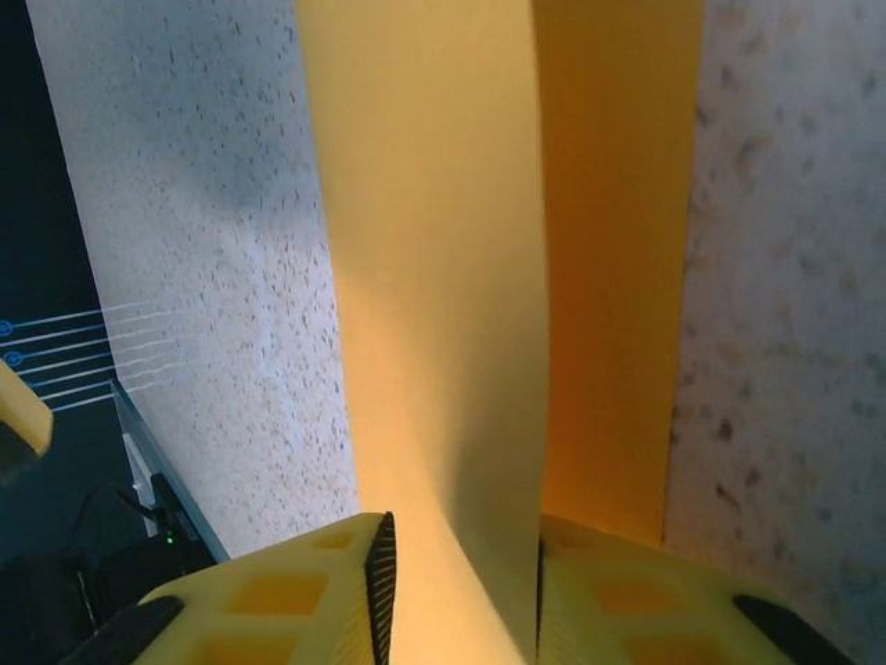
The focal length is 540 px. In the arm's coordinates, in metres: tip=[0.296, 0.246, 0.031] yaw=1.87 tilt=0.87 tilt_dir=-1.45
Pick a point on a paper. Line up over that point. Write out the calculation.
Paper: at (431, 277)
Where the gripper would land: (508, 507)
Gap right in the image ≈ -0.029 m
Gap up in the image ≈ 0.038 m
Image right, in the arm's axes = (cos(yaw), sin(yaw)) = (cos(1.87), sin(1.87)) = (-0.295, 0.956)
Image up, in the arm's axes = (-sin(yaw), cos(yaw)) = (-0.956, -0.295)
Move = gap right * image right + gap up * image up = -0.029 * (-0.295, 0.956) + 0.038 * (-0.956, -0.295) = (-0.028, -0.039) m
Target = tip + move = (0.296, 0.246) + (-0.028, -0.039) = (0.268, 0.207) m
Distance to move = sqrt((-0.028)^2 + (-0.039)^2) = 0.048 m
Lined up before the move (within 0.02 m)? 0.048 >= 0.02, so no
